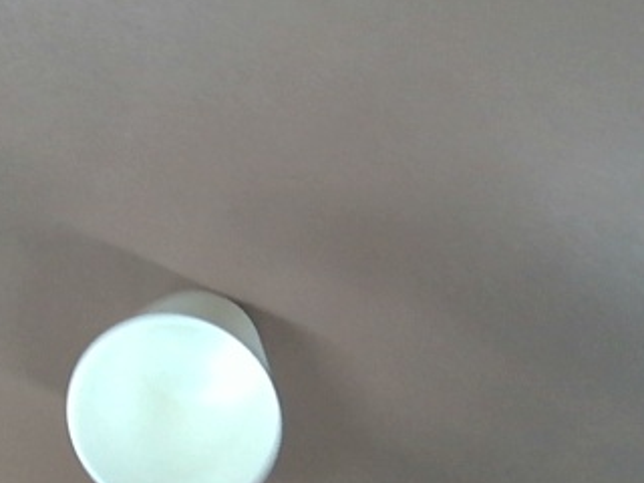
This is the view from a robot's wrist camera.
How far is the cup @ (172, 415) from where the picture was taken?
about 289 millimeters
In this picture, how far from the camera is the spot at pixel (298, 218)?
about 344 millimeters
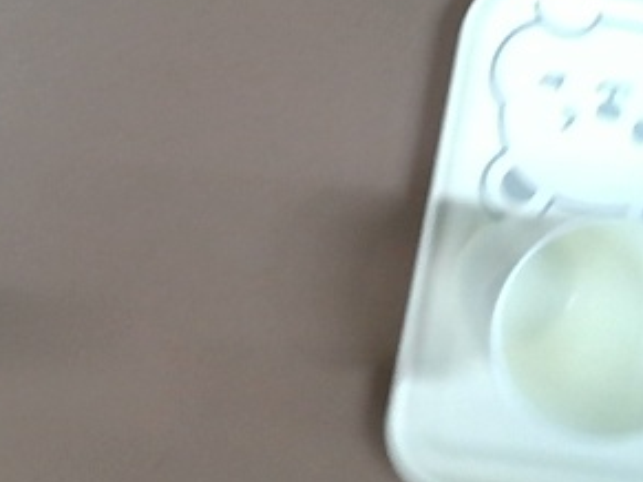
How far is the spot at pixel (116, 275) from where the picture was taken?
about 345 millimeters
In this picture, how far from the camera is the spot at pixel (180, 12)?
about 334 millimeters
